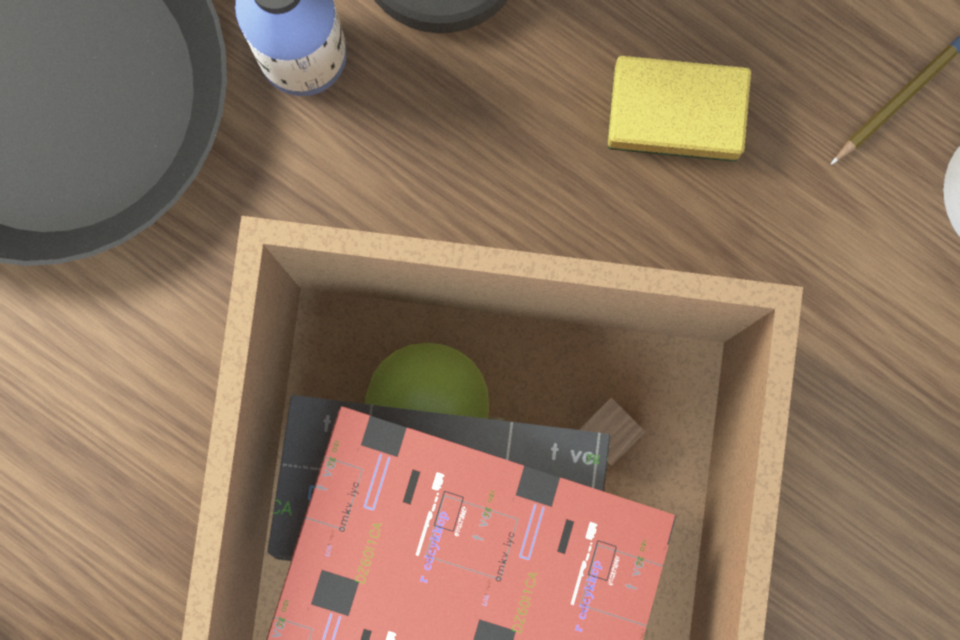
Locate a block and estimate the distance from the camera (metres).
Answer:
(617,427), 1.205 metres

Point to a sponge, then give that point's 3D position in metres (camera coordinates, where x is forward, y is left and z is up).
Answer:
(679,108), at (1.225, -0.126, 0.134)

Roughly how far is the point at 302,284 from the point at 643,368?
22.4 centimetres

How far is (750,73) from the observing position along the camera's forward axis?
4.031ft

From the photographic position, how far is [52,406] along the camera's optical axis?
1.239 meters

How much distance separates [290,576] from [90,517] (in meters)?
0.233

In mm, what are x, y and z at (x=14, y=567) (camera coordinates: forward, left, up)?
(1229, 296, -157)

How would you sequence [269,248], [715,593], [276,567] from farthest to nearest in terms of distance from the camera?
1. [276,567]
2. [715,593]
3. [269,248]

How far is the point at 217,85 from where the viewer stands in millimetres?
1219

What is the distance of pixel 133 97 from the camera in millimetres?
1254

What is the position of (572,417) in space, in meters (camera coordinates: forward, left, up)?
(1.235, -0.059, -0.062)

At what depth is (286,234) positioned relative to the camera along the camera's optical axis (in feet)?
3.371

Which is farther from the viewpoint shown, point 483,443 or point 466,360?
point 466,360

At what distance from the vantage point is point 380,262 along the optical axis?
104.4 cm

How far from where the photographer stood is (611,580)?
1.083m

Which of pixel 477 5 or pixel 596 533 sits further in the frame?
pixel 477 5

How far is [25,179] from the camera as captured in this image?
124.9cm

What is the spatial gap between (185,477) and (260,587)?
8.5 cm

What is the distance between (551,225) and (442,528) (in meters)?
0.261
